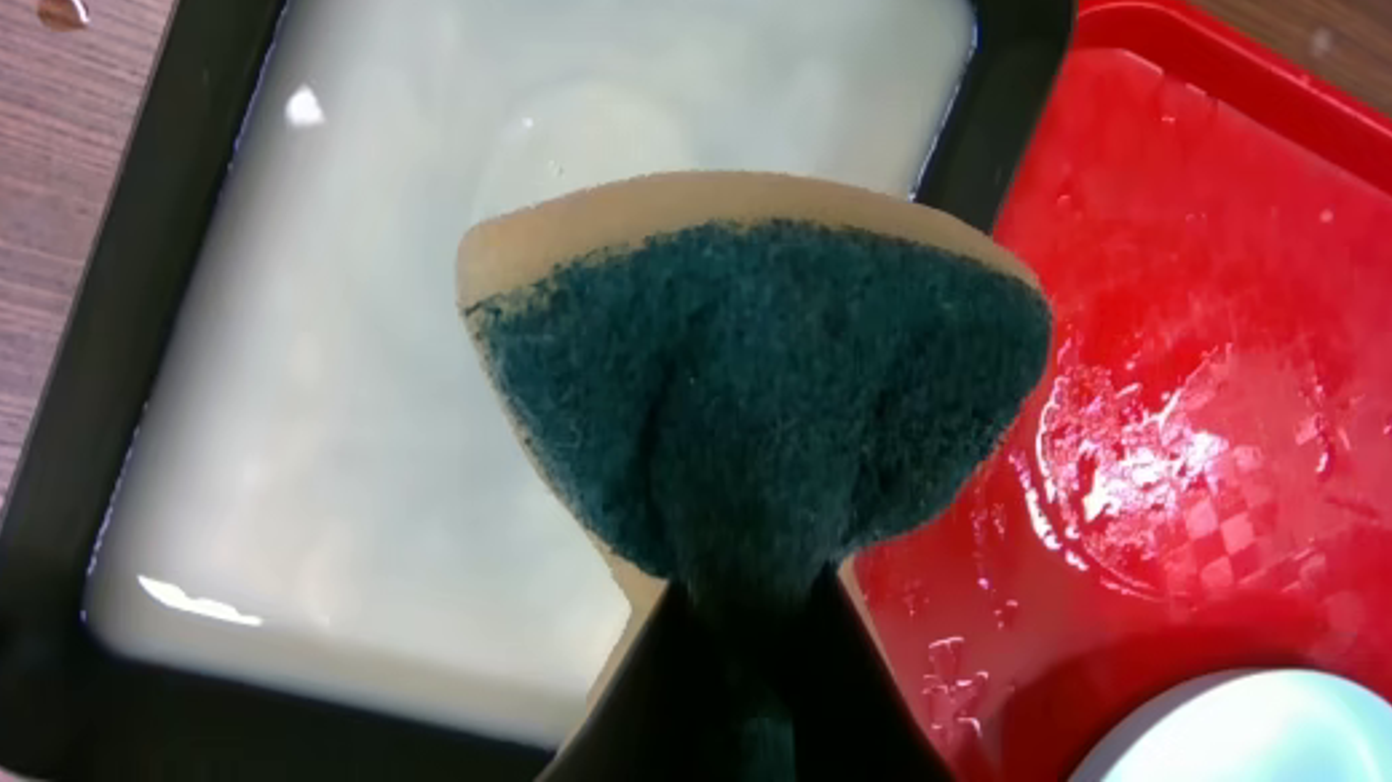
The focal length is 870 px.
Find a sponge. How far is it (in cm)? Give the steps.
Position in the image: (761, 338)
Edge pixels: (586, 527), (1037, 292)
Size in the image = √((1037 − 586)² + (527 − 292)²) = 509 px
True size ≈ 4.9 cm
Distance from the camera = focal length × true size ÷ size in the image = 870 × 4.9 ÷ 509 = 8.4 cm
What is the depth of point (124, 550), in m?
0.220
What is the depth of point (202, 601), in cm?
22.7
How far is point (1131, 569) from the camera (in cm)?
29.4
